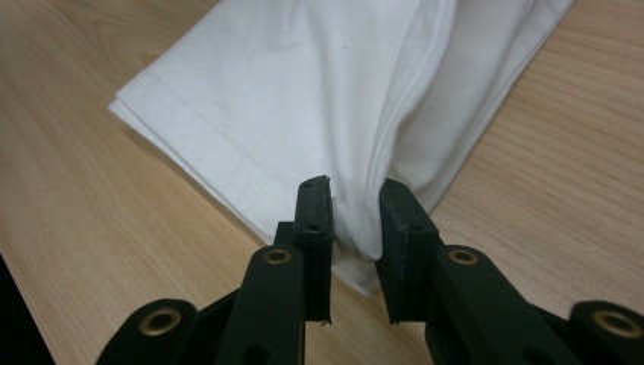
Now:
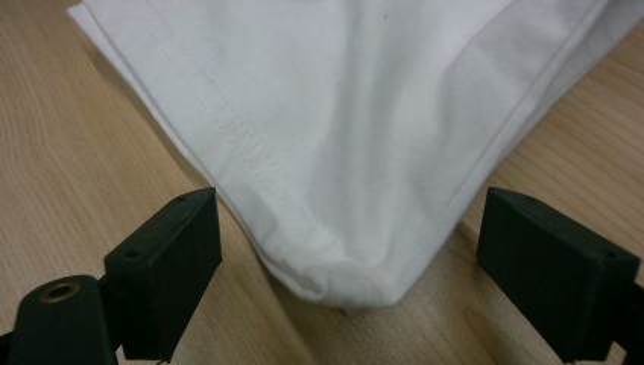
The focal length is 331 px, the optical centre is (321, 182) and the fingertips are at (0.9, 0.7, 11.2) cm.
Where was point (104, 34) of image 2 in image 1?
[136, 117]
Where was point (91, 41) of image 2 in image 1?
[128, 125]
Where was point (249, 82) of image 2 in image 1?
[253, 127]
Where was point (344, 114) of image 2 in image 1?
[332, 135]
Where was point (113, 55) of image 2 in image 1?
[146, 132]
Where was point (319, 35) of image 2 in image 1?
[300, 74]
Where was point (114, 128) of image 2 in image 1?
[158, 188]
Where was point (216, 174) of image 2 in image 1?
[239, 204]
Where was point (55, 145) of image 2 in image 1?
[118, 211]
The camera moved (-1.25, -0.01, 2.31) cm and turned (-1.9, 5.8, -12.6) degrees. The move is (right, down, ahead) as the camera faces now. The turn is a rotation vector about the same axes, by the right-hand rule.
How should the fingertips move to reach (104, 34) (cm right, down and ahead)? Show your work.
In image 1: (136, 117)
Lens distortion: small
With the camera's turn undone = (136, 117) rotated by (1.9, -5.8, 12.6) degrees = (109, 55)
Shift in y = 55 − 34 = 21 px
Pixels from centre = 55 − 182 = -127 px
Depth = (focal length × move down − pixels from centre × move ahead) ÷ shift = (331 × (-0.01) − (-127) × 2.31) ÷ 21 = (-3.31 − (-293.37)) ÷ 21 = 290.06 ÷ 21 = 13.8 cm
Right of the camera ≈ -9.2 cm
Down from the camera ≈ -6.2 cm
Offset = (right, down, depth) − fingertips = (-9.2, -6.2, 13.8) − (0.9, 0.7, 11.2) = (-10.1, -6.9, 2.6) cm
Would the fingertips close on that exact spot? no
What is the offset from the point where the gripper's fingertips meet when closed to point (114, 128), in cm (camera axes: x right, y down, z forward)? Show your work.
In image 1: (158, 188)
Lens distortion: small
With the camera's turn undone = (158, 188) rotated by (1.9, -5.8, 12.6) degrees = (118, 135)
Shift in y = 135 − 128 = 7 px, too small to triangulate
Depth ≈ 13.2 cm
Right of the camera = (x − centre x) × depth ÷ focal length = (114 − 321) × 13.2 ÷ 331 = -8.3 cm
Down from the camera = (y − centre y) × depth ÷ focal length = (128 − 182) × 13.2 ÷ 331 = -2.2 cm
Offset = (right, down, depth) − fingertips = (-8.3, -2.2, 13.2) − (0.9, 0.7, 11.2) = (-9.2, -2.9, 2.0) cm
Would the fingertips close on that exact spot? no
